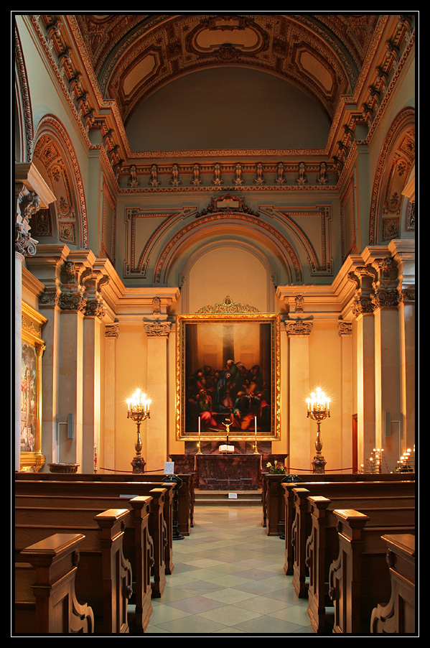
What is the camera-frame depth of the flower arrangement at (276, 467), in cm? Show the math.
Opposite edges: (266, 468), (286, 468)
Real span parallel to the image plane ≈ 37.6 cm
Span in the image = 286 - 266 = 20 px
Focal length ≈ 630 px
Depth = focal length × real span / span in the image = 630 × 37.6 / 20 = 1184.4 cm
